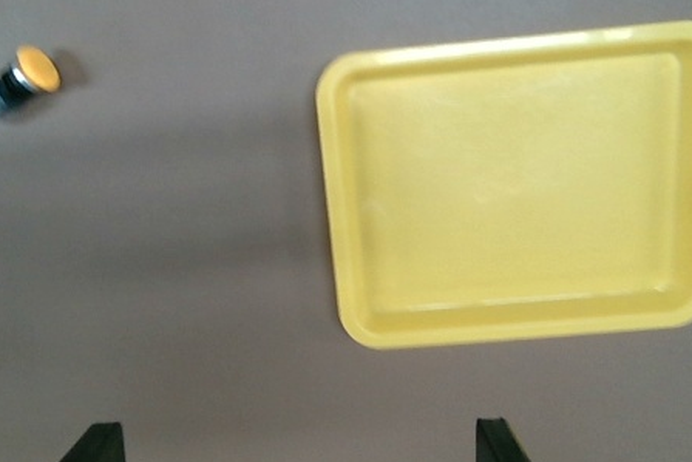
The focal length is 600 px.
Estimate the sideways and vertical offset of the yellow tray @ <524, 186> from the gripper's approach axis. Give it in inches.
right 7.0; up 1.6

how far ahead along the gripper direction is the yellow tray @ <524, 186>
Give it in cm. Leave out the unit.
37.5

